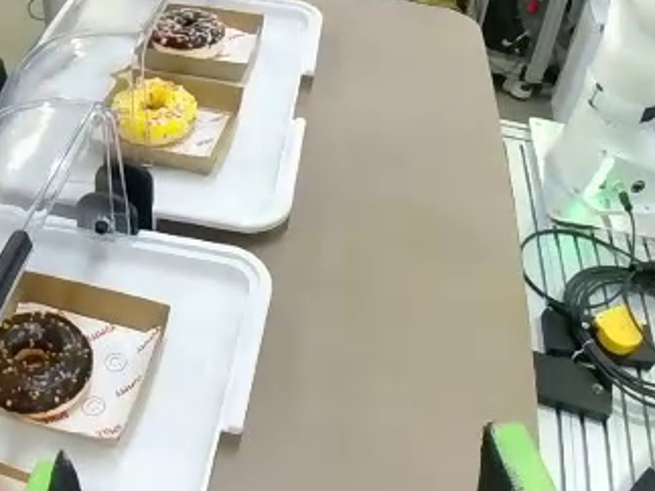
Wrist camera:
Prompt: Please verify whether the lens is less than 80 inches from point (430, 163). (yes/no)
Response: yes

Prompt: What's the depth of point (578, 27) in this frame? Use a full sentence.
Response: From the viewpoint of this photo, point (578, 27) is 92.2 inches away.

Prompt: What depth does the camera see point (473, 431) at? Use a full sentence.
Response: The range from the camera to point (473, 431) is 23.0 inches.

Prompt: Which of these is closer to the viewer: point (258, 132) or point (441, 311)? Use a full sentence.
Response: In this photo, of point (258, 132) and point (441, 311), the one closer to the camera is point (441, 311).

Prompt: Let me know the depth of point (163, 136). Use a full sentence.
Response: The distance from the camera to point (163, 136) is 29.4 inches.

Prompt: does the camera sit more than 40 inches from point (414, 329)
(yes/no)
Response: no

Prompt: How much distance lies between point (578, 27) and point (430, 163), point to point? Use a full sentence.
Response: From point (578, 27) to point (430, 163) it is 71.7 inches.

